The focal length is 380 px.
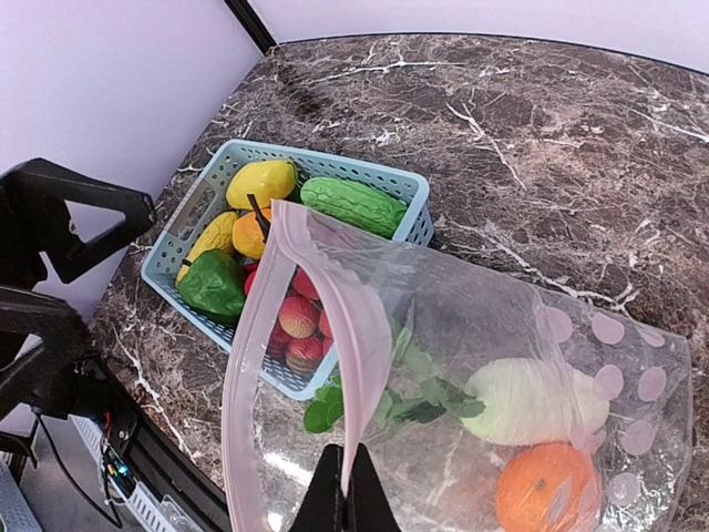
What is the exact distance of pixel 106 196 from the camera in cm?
14.1

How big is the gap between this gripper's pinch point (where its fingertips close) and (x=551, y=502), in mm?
182

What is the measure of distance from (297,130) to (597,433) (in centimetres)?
52.9

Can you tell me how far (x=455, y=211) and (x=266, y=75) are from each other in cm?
50.5

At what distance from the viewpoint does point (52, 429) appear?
506mm

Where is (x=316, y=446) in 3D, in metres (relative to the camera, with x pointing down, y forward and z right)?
(0.160, 0.312, -0.025)

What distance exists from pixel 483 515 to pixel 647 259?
0.265 m

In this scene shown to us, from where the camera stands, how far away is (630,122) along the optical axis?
332 mm

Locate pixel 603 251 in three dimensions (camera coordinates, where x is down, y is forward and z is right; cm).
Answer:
(-1.4, 29.8, 24.2)

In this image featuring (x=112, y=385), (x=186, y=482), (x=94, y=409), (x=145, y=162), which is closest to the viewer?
(x=186, y=482)

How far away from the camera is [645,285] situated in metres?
0.268

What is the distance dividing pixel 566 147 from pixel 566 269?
14.8cm

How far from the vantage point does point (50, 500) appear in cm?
44.1

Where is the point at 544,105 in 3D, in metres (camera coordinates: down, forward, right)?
(-0.195, 0.389, 0.243)

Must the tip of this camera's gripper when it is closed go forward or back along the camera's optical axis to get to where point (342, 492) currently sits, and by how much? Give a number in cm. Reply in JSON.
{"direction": "back", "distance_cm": 2.2}

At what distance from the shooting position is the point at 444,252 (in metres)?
0.366

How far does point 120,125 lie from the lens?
56.8 centimetres

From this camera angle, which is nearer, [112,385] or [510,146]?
[510,146]

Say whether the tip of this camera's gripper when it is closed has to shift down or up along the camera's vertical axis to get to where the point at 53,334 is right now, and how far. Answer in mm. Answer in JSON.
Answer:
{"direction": "up", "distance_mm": 33}

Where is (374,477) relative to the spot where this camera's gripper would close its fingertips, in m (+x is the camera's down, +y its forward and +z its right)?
(-0.006, -0.019, 0.006)

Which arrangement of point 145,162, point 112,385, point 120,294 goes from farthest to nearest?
point 145,162 > point 120,294 > point 112,385

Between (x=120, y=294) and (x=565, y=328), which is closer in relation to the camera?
(x=565, y=328)

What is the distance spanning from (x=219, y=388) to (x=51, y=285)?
40.3 centimetres

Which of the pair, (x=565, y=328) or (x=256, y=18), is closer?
(x=565, y=328)

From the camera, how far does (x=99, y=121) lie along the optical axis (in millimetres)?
532

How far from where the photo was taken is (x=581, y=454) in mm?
198

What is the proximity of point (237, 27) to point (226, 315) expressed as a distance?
673 mm
